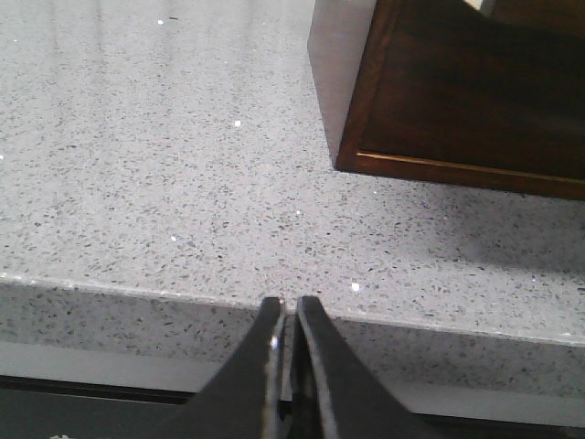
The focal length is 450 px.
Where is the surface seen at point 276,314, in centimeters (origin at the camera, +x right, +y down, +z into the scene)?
(-0.4, 2.5, 10.0)

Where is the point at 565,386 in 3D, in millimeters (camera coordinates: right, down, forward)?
(128, 87, 214)

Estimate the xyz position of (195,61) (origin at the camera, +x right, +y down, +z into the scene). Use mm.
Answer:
(-87, -123, 401)

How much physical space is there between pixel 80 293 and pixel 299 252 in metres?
0.10

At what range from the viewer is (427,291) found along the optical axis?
210mm

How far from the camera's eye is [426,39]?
0.24 m

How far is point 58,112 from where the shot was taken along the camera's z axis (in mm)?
288

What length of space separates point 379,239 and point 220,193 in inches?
3.50

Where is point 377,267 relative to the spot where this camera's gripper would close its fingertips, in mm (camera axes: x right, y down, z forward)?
(41, -1, 101)

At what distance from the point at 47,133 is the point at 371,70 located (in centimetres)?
19.1

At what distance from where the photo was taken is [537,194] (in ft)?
0.96

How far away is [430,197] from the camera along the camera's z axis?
27.5 centimetres

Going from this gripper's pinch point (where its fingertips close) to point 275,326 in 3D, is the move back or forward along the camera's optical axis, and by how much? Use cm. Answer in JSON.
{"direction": "back", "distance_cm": 2.2}

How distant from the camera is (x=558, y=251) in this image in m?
0.25

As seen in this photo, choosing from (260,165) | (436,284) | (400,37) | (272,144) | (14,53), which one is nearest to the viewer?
(436,284)

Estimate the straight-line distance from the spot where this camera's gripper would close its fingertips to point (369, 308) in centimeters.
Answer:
8.8

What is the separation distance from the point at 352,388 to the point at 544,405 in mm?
207

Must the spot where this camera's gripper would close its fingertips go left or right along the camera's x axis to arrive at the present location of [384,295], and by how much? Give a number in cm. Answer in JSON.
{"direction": "right", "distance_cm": 4.1}

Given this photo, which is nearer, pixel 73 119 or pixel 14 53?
pixel 73 119

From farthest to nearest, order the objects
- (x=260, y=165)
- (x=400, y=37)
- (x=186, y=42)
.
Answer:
(x=186, y=42), (x=260, y=165), (x=400, y=37)

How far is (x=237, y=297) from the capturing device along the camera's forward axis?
19.0cm

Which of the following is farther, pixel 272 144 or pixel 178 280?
pixel 272 144

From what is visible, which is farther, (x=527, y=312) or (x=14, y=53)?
(x=14, y=53)

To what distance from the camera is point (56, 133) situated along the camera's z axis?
269 millimetres

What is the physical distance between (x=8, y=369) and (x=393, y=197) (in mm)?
214

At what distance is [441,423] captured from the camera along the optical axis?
0.738 feet

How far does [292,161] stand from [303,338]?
19.9cm
